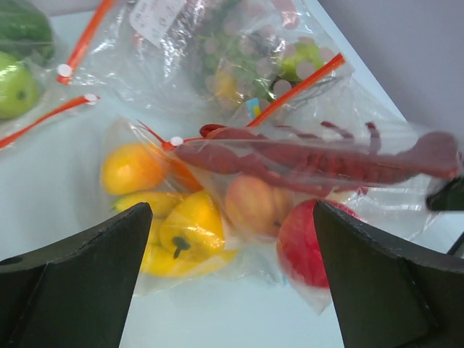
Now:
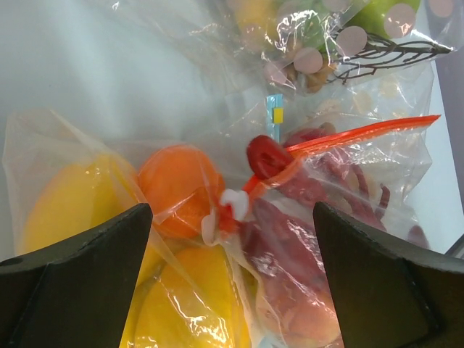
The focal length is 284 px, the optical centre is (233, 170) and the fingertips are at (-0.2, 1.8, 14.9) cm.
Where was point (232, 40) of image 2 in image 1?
[214, 107]
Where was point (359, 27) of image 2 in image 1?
[284, 80]
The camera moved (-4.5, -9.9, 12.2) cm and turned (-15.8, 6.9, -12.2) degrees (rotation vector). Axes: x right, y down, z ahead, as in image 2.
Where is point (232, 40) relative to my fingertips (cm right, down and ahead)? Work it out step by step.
Same point in image 1: (214, 107)
Lens distortion: small
Without the rotation = (214, 107) rotated by (15.8, -6.9, 12.2) degrees = (200, 9)
Shift in x = 200 − 232 = -32 px
Pixels from centre = 200 − 233 = -33 px
Depth = (focal length × move right − pixels from centre × move ahead) / shift = (284 × (-4.5) − (-33) × 12.2) / (-32) = (-1278 − (-402.6)) / (-32) = -875.4 / (-32) = 27.4 cm
Right of the camera = (x − centre x) × depth / focal length = (232 − 233) × 27.4 / 284 = -0.1 cm
Down from the camera = (y − centre y) × depth / focal length = (40 − 170) × 27.4 / 284 = -12.5 cm
From the fingertips = (right, down, depth) − fingertips = (-0.1, -12.5, 27.4) − (-0.2, 1.8, 14.9) = (0.1, -14.3, 12.5) cm
Is that point where the fingertips would close? no
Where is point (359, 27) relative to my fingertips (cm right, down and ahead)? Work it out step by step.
Same point in image 1: (284, 80)
Lens distortion: small
Without the rotation = (284, 80) rotated by (15.8, -6.9, 12.2) degrees = (282, -2)
Shift in x = 282 − 359 = -77 px
Pixels from centre = 282 − 233 = 49 px
Depth = (focal length × move right − pixels from centre × move ahead) / shift = (284 × (-4.5) − 49 × 12.2) / (-77) = (-1278 − 597.8) / (-77) = -1875.8 / (-77) = 24.4 cm
Right of the camera ≈ 11.0 cm
Down from the camera ≈ -12.3 cm
From the fingertips = (right, down, depth) − fingertips = (11.0, -12.3, 24.4) − (-0.2, 1.8, 14.9) = (11.2, -14.1, 9.5) cm
Is that point where the fingertips would close? no
